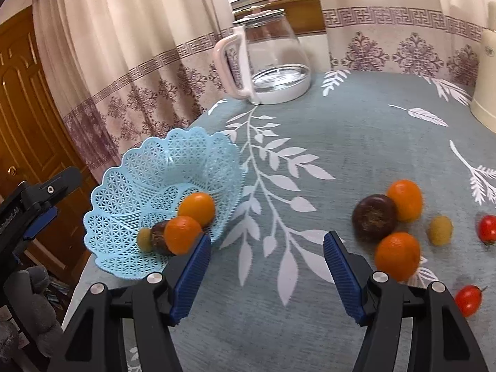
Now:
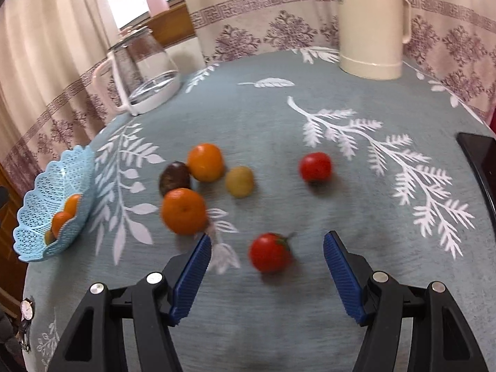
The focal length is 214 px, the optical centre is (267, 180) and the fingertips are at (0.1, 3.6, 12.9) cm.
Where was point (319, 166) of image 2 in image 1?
[495, 229]
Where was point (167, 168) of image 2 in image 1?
[370, 200]
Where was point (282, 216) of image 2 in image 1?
[467, 268]
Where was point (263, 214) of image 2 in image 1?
[455, 264]
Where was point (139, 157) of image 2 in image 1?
[291, 164]
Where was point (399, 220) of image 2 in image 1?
out of view
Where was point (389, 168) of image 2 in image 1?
out of view
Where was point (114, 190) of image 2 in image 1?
[258, 198]
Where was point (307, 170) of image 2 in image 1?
[487, 230]
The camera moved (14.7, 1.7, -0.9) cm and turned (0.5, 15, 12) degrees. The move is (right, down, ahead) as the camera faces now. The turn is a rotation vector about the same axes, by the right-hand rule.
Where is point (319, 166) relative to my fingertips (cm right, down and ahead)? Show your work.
Match in image 1: (495, 229)
Lens distortion: too large to triangulate
Estimated depth ≈ 16.8 cm
Right of the camera = (x - centre x) × depth / focal length = (319 - 267) × 16.8 / 214 = 4.1 cm
Down from the camera = (y - centre y) × depth / focal length = (166 - 180) × 16.8 / 214 = -1.1 cm
Offset = (right, down, depth) - fingertips = (4.1, -1.1, 16.8) - (0.1, 3.6, 12.9) = (4.0, -4.7, 3.9) cm
Would the fingertips close on that exact spot? no
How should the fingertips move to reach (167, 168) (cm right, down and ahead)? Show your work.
Match in image 1: (370, 200)
Lens distortion: too large to triangulate
Estimated depth ≈ 19.7 cm
Right of the camera ≈ -10.0 cm
Down from the camera ≈ -1.2 cm
Offset = (right, down, depth) - fingertips = (-10.0, -1.2, 19.7) - (0.1, 3.6, 12.9) = (-10.1, -4.8, 6.8) cm
Would the fingertips close on that exact spot? no
